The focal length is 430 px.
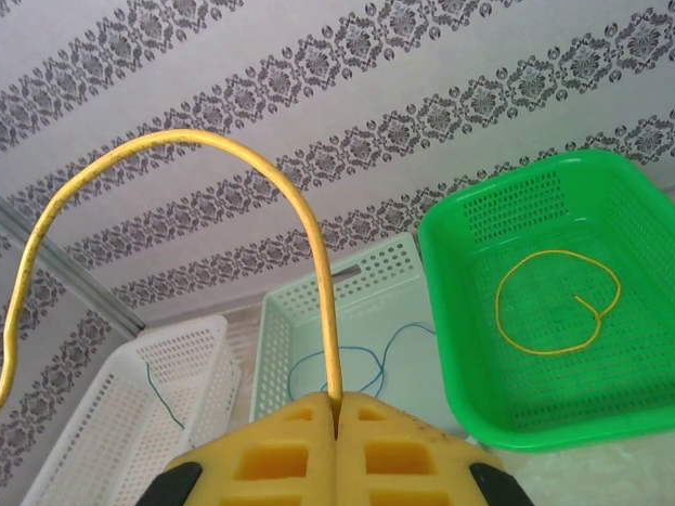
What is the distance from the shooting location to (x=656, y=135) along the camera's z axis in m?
0.550

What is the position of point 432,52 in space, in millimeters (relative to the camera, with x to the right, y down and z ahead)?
(118, -248, 526)

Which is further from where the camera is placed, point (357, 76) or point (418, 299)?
point (418, 299)

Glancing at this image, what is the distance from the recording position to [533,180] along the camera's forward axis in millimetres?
585

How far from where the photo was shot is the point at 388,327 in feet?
2.040

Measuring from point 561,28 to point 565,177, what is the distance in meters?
0.184

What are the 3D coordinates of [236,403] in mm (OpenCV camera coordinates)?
(-156, 234, 657)

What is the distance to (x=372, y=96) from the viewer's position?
57.4 centimetres

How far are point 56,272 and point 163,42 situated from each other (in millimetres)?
576

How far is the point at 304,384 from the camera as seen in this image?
0.618 meters

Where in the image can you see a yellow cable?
(313, 239)

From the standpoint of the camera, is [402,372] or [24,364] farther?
[24,364]

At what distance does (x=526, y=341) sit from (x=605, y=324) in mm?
85

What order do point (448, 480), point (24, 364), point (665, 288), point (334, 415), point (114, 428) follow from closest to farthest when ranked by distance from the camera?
1. point (448, 480)
2. point (334, 415)
3. point (665, 288)
4. point (114, 428)
5. point (24, 364)

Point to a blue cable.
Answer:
[381,370]

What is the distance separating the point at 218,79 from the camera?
0.591 metres

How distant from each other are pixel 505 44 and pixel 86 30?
21.54 inches

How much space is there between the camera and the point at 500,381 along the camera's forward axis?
0.480 metres

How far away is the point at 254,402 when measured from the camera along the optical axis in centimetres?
52.6
